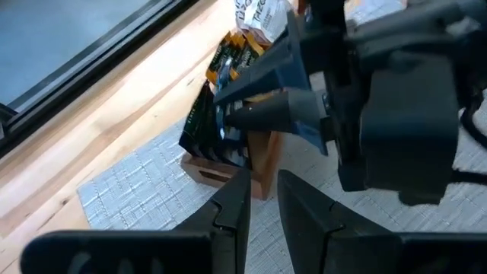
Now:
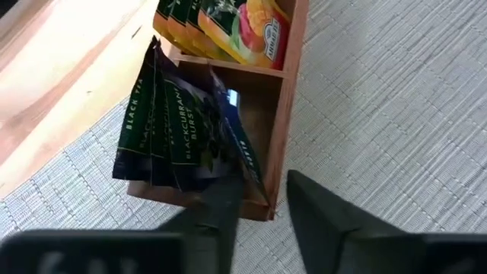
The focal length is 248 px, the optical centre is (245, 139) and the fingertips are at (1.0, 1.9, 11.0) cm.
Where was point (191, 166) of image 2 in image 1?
[220, 149]
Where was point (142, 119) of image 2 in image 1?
[196, 119]
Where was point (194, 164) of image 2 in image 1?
[223, 147]
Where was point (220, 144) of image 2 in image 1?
[237, 142]
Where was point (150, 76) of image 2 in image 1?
[203, 98]
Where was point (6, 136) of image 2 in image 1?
[101, 140]
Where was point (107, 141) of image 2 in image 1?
[163, 147]
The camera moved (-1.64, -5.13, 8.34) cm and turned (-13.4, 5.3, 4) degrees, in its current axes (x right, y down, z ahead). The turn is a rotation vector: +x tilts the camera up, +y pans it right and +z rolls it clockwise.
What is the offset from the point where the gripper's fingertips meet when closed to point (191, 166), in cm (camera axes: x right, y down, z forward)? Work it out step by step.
Same point in image 1: (220, 149)
Lens distortion: small
Without the rotation = (220, 149) rotated by (13.4, -5.3, -4) degrees = (195, 93)
Shift in y = 93 − 166 = -73 px
Pixels from centre = 93 − 139 = -46 px
Depth = (focal length × move down − pixels from centre × move ahead) / shift = (248 × (-5.13) − (-46) × 8.34) / (-73) = (-1272.24 − (-383.64)) / (-73) = -888.6 / (-73) = 12.2 cm
Right of the camera = (x − centre x) × depth / focal length = (191 − 245) × 12.2 / 248 = -2.7 cm
Down from the camera = (y − centre y) × depth / focal length = (166 − 139) × 12.2 / 248 = 1.3 cm
From the fingertips = (right, down, depth) − fingertips = (-2.7, 1.3, 12.2) − (1.0, 1.9, 11.0) = (-3.7, -0.6, 1.2) cm
Between the fingers? maybe
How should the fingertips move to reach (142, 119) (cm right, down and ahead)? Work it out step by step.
Same point in image 1: (196, 119)
Lens distortion: small
Without the rotation = (196, 119) rotated by (13.4, -5.3, -4) degrees = (165, 62)
Shift in y = 62 − 119 = -57 px
Pixels from centre = 62 − 139 = -77 px
Depth = (focal length × move down − pixels from centre × move ahead) / shift = (248 × (-5.13) − (-77) × 8.34) / (-57) = (-1272.24 − (-642.18)) / (-57) = -630.06 / (-57) = 11.1 cm
Right of the camera = (x − centre x) × depth / focal length = (142 − 245) × 11.1 / 248 = -4.6 cm
Down from the camera = (y − centre y) × depth / focal length = (119 − 139) × 11.1 / 248 = -0.9 cm
From the fingertips = (right, down, depth) − fingertips = (-4.6, -0.9, 11.1) − (1.0, 1.9, 11.0) = (-5.6, -2.8, 0.1) cm
Between the fingers? no
